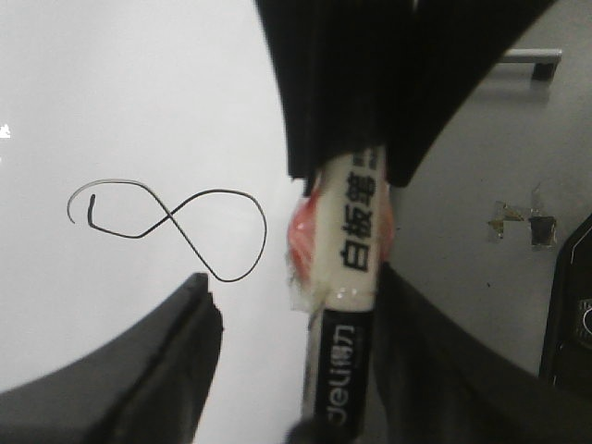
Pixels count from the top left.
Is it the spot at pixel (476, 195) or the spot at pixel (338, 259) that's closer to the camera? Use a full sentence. For the spot at pixel (476, 195) versus the spot at pixel (338, 259), closer to the camera is the spot at pixel (338, 259).
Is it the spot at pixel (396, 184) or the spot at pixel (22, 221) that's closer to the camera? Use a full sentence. For the spot at pixel (396, 184) versus the spot at pixel (22, 221), closer to the camera is the spot at pixel (396, 184).
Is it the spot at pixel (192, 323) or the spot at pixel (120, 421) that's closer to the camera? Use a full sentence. For the spot at pixel (192, 323) versus the spot at pixel (120, 421), closer to the camera is the spot at pixel (120, 421).
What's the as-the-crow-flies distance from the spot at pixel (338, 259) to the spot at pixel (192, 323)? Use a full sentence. The distance from the spot at pixel (338, 259) to the spot at pixel (192, 323) is 3.4 centimetres.
